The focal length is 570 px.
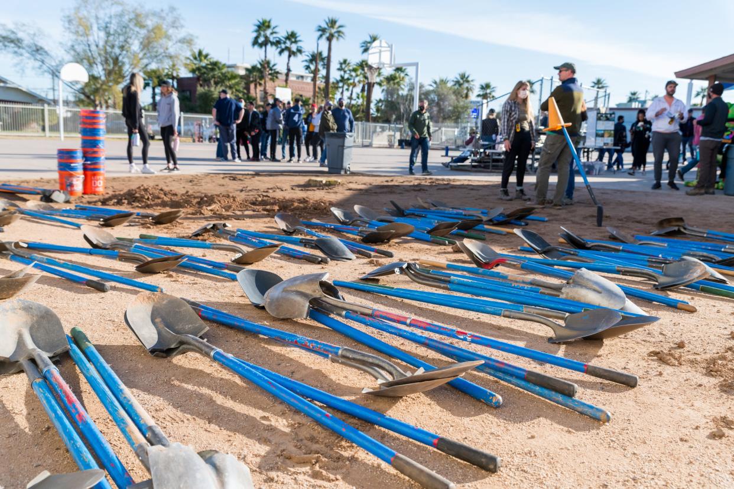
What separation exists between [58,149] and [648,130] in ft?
51.0

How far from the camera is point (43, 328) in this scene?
267 centimetres

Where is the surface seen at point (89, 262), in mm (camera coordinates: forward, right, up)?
(4520, -2210, -144)

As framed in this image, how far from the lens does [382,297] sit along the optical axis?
12.6ft

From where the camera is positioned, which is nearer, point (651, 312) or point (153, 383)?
point (153, 383)

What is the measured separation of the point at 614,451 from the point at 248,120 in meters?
14.8

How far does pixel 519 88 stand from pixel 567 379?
6.55 m

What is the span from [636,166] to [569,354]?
17009 mm

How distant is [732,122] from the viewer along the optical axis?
1109cm

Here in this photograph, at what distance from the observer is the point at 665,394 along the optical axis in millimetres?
2482

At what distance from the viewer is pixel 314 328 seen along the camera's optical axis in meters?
3.21

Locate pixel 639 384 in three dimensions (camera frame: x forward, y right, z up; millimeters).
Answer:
(2580, 1238, -638)

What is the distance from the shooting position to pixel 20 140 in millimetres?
23328

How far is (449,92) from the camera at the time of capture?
2498 inches

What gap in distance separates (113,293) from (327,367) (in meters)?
1.79

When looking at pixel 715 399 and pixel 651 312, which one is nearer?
pixel 715 399

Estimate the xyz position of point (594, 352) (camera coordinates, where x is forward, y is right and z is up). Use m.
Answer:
(2.95, 1.18, -0.56)

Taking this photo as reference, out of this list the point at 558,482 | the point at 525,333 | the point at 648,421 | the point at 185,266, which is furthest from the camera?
the point at 185,266

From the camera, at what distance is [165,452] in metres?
1.64

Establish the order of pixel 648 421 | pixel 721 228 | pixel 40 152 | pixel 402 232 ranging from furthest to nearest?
pixel 40 152 > pixel 721 228 > pixel 402 232 > pixel 648 421

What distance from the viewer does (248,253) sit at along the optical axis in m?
4.37

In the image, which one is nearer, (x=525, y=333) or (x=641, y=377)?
(x=641, y=377)

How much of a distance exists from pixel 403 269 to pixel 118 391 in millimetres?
2358
